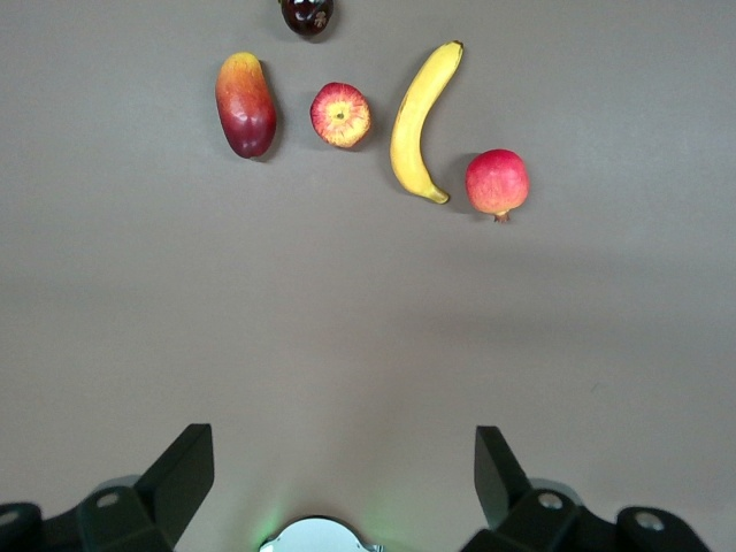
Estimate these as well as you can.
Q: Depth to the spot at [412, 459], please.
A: 682 mm, roughly.
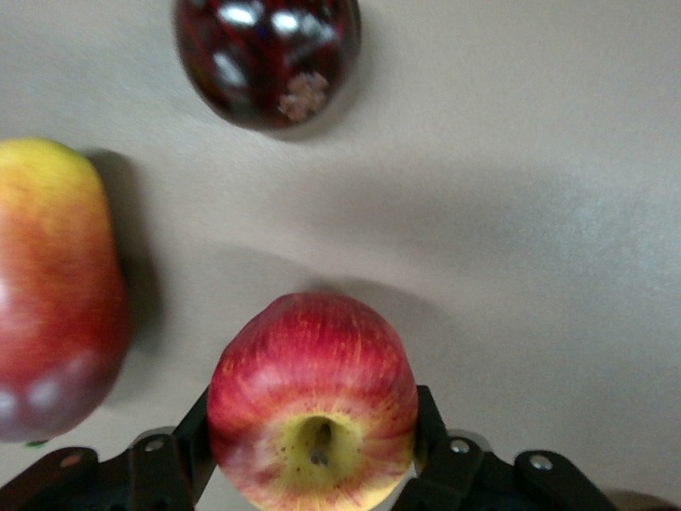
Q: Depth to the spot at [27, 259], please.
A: 138 mm, roughly.
